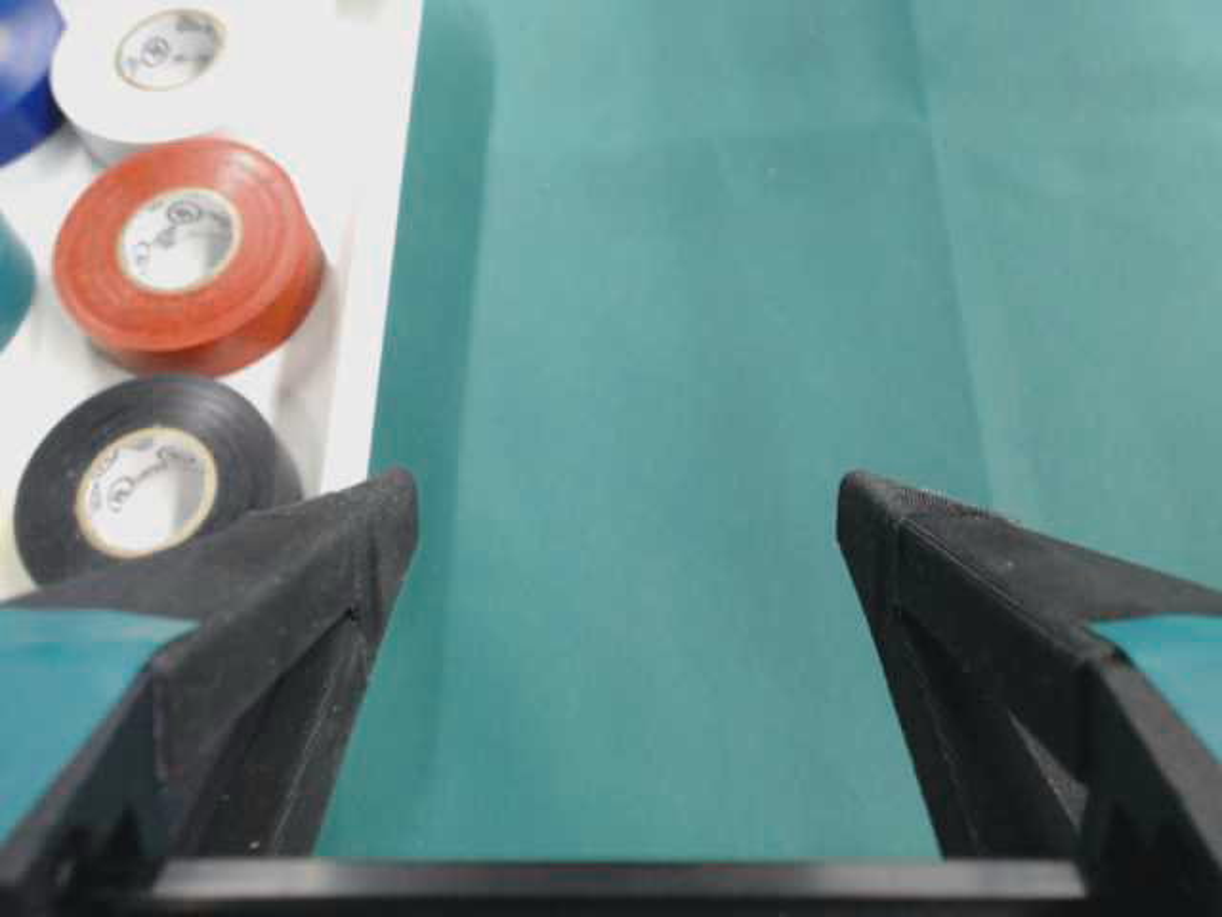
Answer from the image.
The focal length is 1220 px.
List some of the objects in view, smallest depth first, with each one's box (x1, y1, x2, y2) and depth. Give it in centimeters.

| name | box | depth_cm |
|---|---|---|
| black tape roll | [15, 374, 302, 583] | 33.6 |
| red tape roll | [53, 138, 325, 376] | 37.4 |
| white tape roll | [52, 0, 275, 164] | 38.8 |
| white tray | [0, 0, 420, 600] | 39.9 |

